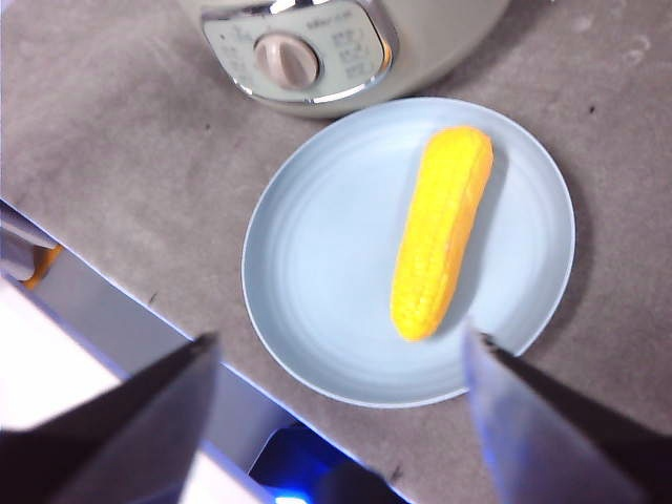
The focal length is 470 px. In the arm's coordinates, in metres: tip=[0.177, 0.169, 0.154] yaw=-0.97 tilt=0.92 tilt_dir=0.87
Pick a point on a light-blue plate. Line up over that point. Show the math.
Light-blue plate: pixel (326, 230)
Where the gripper would land: (428, 423)
Gap right in the image ≈ -0.060 m
Gap up in the image ≈ 0.127 m
Image right, in the arm's axes = (cos(yaw), sin(yaw)) = (cos(-0.97), sin(-0.97)) = (0.565, -0.825)
Image up, in the arm's axes = (-sin(yaw), cos(yaw)) = (0.825, 0.565)
Move = gap right × image right + gap up × image up = -0.060 × (0.565, -0.825) + 0.127 × (0.825, 0.565) = (0.071, 0.121) m
Goal = tip + move = (0.177, 0.169) + (0.071, 0.121) = (0.248, 0.290) m
Distance to move = √(0.071² + 0.121²) = 0.140 m
Lined up before the move (within 0.02 m)? 0.140 ≥ 0.02, so no
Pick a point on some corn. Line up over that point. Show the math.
Corn: pixel (456, 165)
Where the gripper would land: (428, 423)
Gap right in the image ≈ 0.033 m
Gap up in the image ≈ 0.131 m
Image right, in the arm's axes = (cos(yaw), sin(yaw)) = (cos(-0.97), sin(-0.97)) = (0.565, -0.825)
Image up, in the arm's axes = (-sin(yaw), cos(yaw)) = (0.825, 0.565)
Move = gap right × image right + gap up × image up = 0.033 × (0.565, -0.825) + 0.131 × (0.825, 0.565) = (0.127, 0.047) m
Goal = tip + move = (0.177, 0.169) + (0.127, 0.047) = (0.304, 0.216) m
Distance to move = √(0.127² + 0.047²) = 0.135 m
Lined up before the move (within 0.02 m)? 0.135 ≥ 0.02, so no
